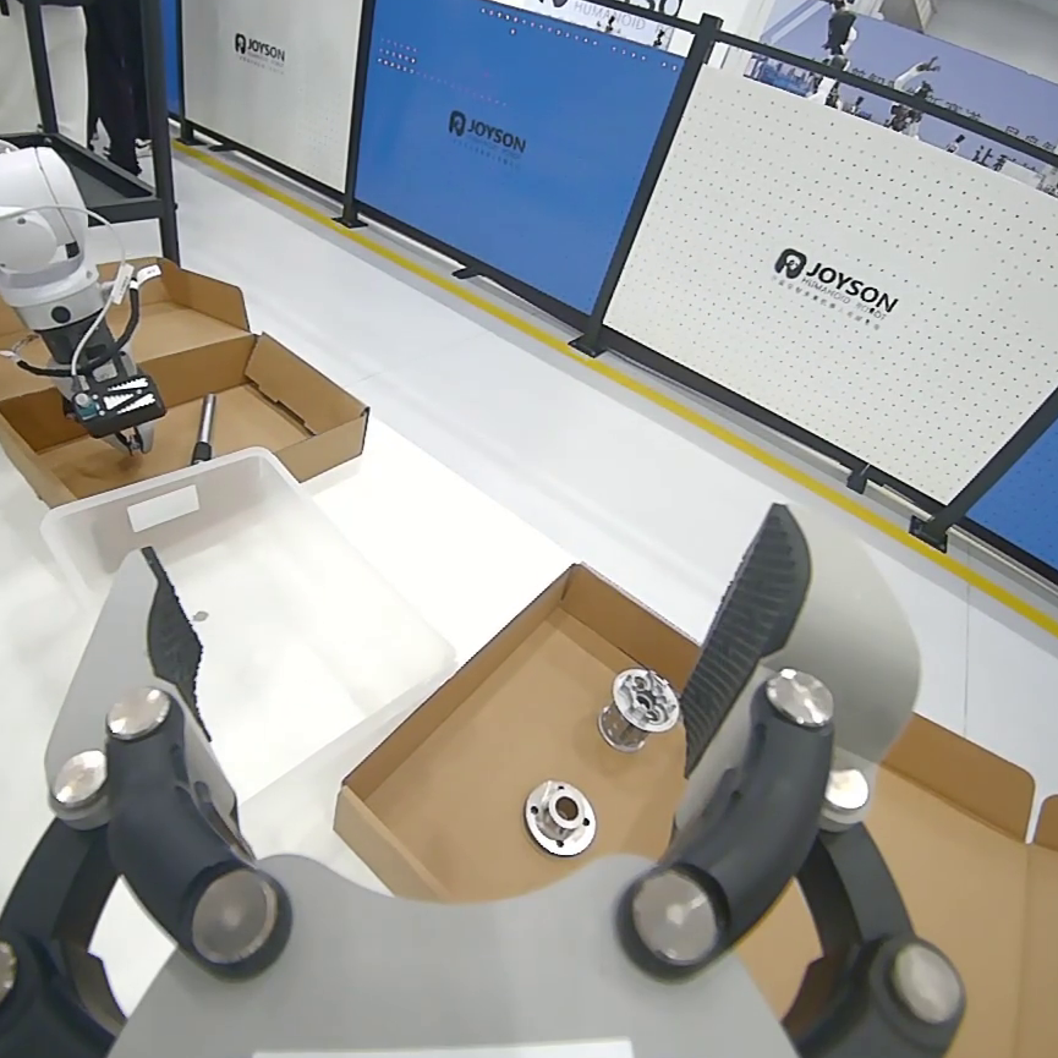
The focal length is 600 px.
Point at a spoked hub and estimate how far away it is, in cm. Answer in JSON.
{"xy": [641, 706], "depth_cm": 49.3}
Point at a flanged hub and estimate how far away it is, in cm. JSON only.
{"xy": [560, 815], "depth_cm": 45.9}
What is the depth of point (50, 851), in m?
0.076
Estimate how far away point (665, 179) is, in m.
1.853
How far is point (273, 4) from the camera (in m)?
2.476
